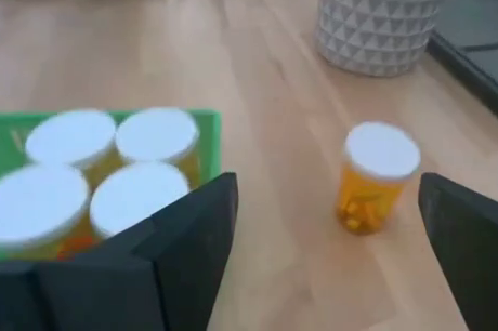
The pill bottle at (380, 148) appears at a camera distance of 21.1 centimetres.
The white cap at (146, 185) appears at a camera distance of 17.4 centimetres.
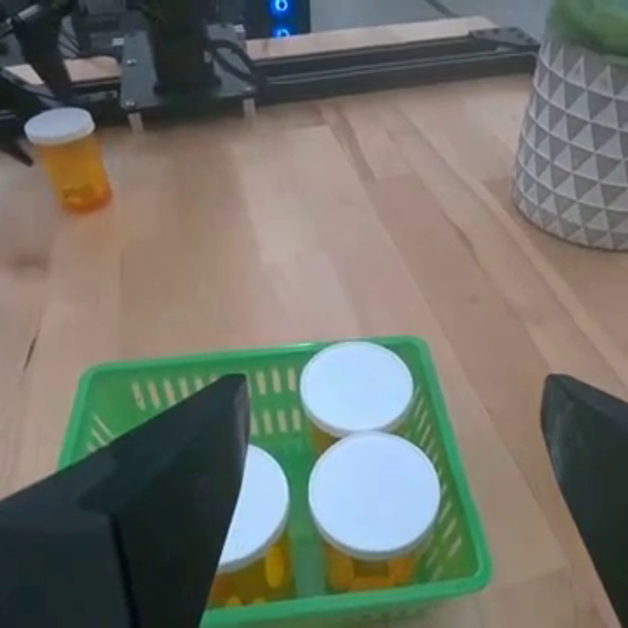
The pill bottle at (61, 128) appears at a camera distance of 39.7 centimetres.
The basket at (128, 389) appears at a camera distance of 25.0 centimetres.
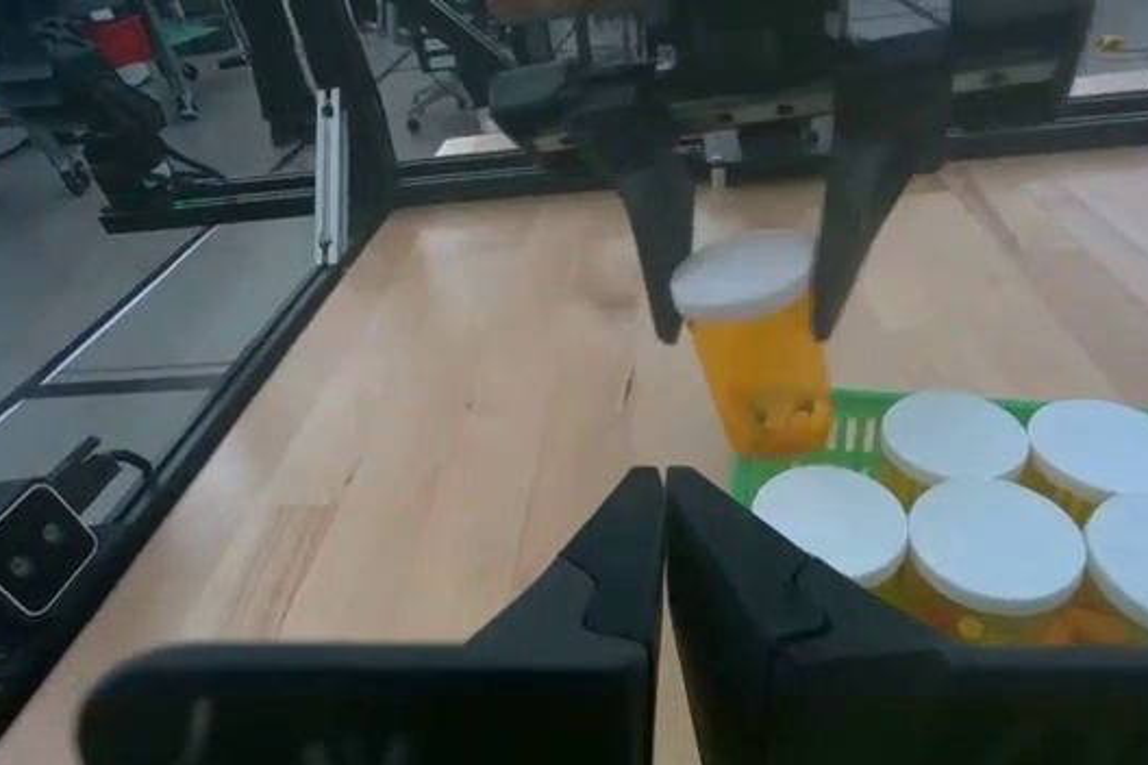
The round white cap at (996, 540) appears at a camera distance of 19.6 centimetres.
The pill bottle at (1107, 448) appears at a camera distance of 22.1 centimetres.
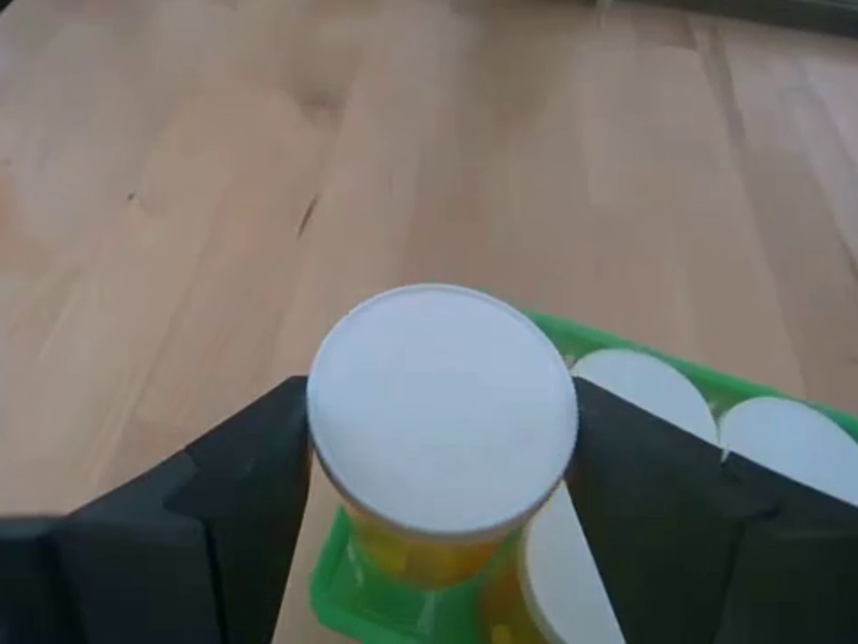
The white cap at (438, 390) appears at a camera distance of 9.6 centimetres.
